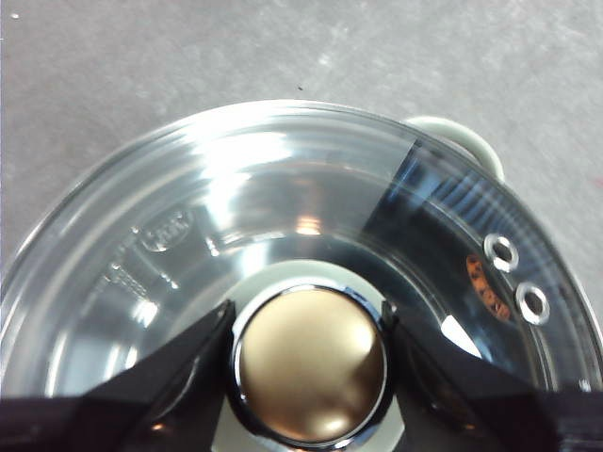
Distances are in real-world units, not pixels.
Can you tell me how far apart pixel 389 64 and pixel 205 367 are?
369mm

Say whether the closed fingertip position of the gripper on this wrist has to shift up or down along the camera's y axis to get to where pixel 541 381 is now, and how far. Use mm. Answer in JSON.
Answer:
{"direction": "down", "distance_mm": 35}

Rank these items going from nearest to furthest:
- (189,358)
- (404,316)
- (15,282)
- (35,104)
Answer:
(189,358), (404,316), (15,282), (35,104)

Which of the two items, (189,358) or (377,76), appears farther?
(377,76)

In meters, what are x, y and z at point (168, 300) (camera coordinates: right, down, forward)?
(-0.067, 0.036, 0.204)

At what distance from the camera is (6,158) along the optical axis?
34.7 cm

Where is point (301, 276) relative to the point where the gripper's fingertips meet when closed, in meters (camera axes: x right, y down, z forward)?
(-0.002, -0.013, -0.012)

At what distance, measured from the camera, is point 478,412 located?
0.073 meters

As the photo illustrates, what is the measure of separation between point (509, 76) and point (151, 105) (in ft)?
1.078

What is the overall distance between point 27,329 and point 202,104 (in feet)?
0.855

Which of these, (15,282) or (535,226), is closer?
(15,282)

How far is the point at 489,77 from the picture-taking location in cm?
40.4

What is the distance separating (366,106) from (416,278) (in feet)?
0.723

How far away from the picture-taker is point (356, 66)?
15.78 inches

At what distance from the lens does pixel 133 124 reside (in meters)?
0.363

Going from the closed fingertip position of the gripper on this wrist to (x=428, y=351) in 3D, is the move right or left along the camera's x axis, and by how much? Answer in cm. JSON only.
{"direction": "right", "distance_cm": 2.6}

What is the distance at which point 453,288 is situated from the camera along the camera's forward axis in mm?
199

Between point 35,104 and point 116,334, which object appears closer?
point 116,334

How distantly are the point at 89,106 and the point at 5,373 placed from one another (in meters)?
0.277

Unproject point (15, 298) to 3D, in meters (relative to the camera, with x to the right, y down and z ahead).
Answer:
(-0.106, 0.026, 0.156)

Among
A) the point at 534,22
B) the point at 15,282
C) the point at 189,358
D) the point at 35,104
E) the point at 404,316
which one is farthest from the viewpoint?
the point at 534,22

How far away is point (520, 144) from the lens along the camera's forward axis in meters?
0.378

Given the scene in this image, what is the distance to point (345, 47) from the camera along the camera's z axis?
40.9cm

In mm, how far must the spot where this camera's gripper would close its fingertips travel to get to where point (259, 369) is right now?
32

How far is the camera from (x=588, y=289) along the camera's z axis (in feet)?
1.089

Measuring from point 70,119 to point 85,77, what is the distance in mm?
45

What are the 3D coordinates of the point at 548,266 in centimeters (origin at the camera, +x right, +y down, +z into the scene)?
(9.9, 1.7, 17.7)
